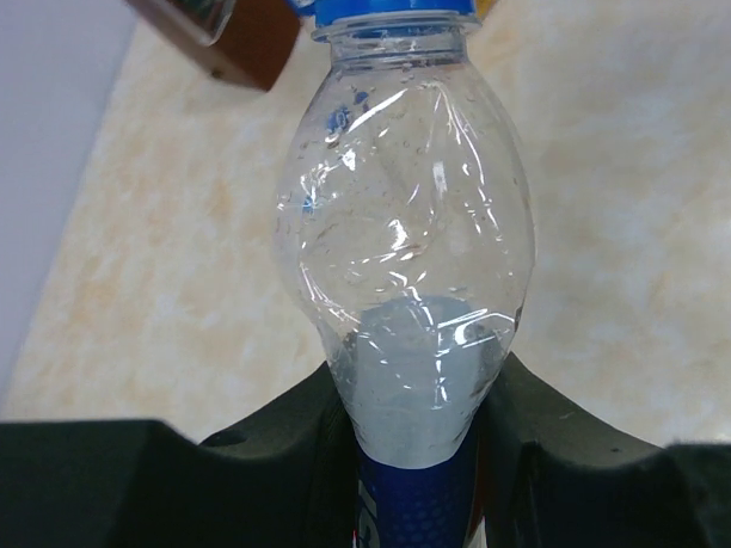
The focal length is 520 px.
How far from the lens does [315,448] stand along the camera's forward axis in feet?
0.250

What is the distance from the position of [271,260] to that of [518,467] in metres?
0.383

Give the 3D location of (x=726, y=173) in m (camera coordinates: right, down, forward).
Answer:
(0.206, -0.057, 0.271)

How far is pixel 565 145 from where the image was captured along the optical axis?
32.7 centimetres

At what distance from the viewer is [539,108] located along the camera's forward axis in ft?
1.126

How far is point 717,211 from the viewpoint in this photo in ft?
0.885

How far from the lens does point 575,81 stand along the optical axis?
0.333m

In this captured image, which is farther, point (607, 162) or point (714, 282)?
point (607, 162)

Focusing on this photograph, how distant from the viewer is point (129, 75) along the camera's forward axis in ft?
2.114

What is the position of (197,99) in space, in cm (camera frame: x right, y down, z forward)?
(-17.3, -18.3, 56.0)

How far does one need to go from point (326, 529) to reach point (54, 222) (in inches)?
26.44

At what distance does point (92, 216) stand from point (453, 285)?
62.3cm

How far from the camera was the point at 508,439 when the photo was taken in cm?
8.9

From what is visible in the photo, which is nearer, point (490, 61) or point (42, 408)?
point (490, 61)

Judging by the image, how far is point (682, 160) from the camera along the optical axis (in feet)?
0.937

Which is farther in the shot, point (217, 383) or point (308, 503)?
point (217, 383)

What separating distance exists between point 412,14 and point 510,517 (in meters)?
0.093
